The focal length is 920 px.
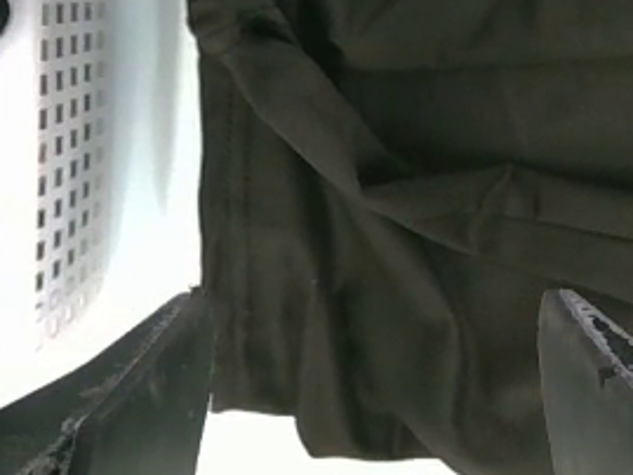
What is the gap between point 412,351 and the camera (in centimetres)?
32.7

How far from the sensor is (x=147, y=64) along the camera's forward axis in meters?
0.350

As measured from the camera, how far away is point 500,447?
0.326 metres

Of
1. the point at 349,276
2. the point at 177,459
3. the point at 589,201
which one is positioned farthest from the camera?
the point at 349,276

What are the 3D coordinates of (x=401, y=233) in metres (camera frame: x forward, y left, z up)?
(0.310, -0.029, 0.001)

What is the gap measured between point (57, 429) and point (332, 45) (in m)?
0.230

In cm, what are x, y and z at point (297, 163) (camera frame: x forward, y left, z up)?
(30.2, 0.6, 2.4)

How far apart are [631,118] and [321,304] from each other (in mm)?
120

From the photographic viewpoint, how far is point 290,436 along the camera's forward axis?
0.364 meters

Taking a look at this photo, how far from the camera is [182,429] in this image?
0.432 ft

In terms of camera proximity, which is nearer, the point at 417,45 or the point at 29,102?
the point at 29,102

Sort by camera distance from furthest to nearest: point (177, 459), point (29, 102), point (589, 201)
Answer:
point (589, 201) > point (29, 102) > point (177, 459)

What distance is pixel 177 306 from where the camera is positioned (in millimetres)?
141

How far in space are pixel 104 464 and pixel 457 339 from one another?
0.768 feet

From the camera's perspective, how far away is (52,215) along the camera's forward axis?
0.300 meters

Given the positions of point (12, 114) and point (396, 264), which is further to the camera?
point (396, 264)

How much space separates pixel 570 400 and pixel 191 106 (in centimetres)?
24.5

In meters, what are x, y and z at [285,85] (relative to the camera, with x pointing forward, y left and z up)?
(0.271, 0.009, 0.045)

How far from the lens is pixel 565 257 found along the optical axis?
0.300m

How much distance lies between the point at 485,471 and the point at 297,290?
9.5 cm

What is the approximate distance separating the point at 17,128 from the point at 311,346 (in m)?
0.124

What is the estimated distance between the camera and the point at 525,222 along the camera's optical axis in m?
0.304
